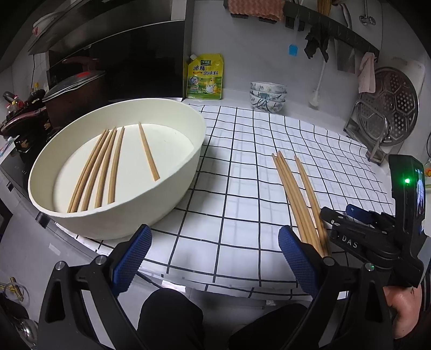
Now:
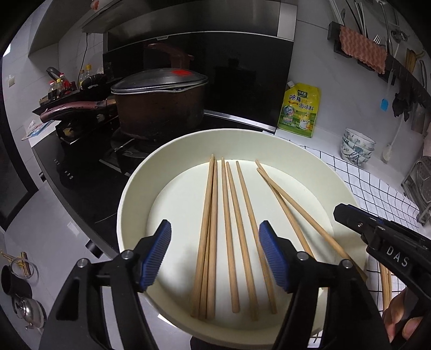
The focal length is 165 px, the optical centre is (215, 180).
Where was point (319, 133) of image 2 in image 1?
[229, 93]
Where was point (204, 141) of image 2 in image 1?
[96, 117]
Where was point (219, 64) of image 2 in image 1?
[129, 57]
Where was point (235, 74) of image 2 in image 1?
[142, 63]
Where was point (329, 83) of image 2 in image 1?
[231, 46]
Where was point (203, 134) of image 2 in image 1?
[95, 112]
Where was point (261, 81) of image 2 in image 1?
[162, 62]
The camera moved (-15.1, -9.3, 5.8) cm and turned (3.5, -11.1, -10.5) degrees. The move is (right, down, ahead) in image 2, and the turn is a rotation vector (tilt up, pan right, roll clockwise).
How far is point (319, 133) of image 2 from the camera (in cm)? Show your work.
Match in image 1: (229, 93)
Lens distortion: too large to triangulate
Depth ≈ 48.0 cm
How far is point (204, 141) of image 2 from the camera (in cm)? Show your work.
Match in image 1: (96, 117)
Lens distortion: too large to triangulate
Depth ≈ 25.8 cm
